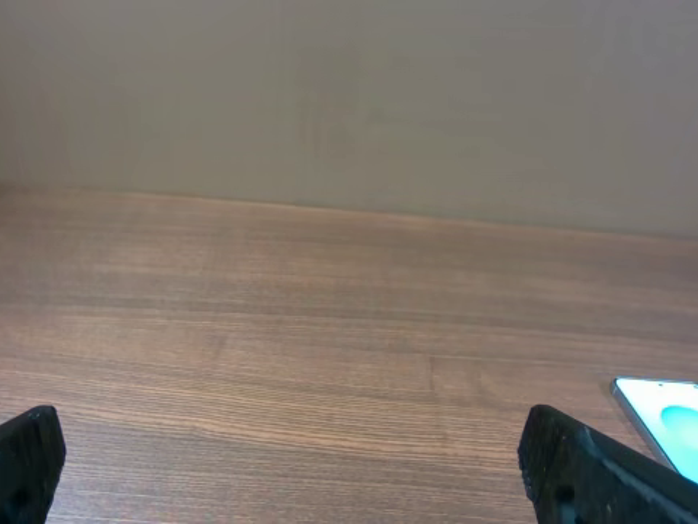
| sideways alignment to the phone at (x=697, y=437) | 10.6 in right |
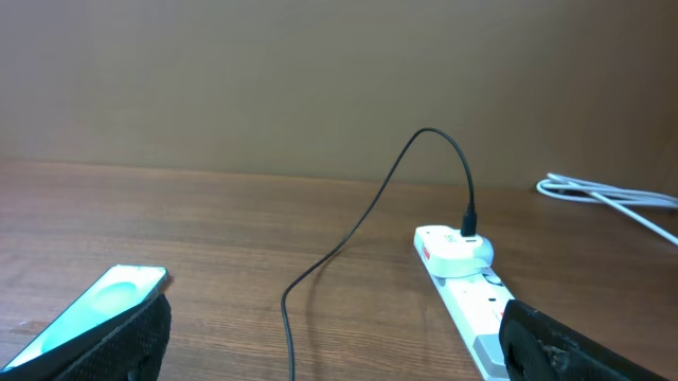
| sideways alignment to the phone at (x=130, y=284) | 8.5 in left |
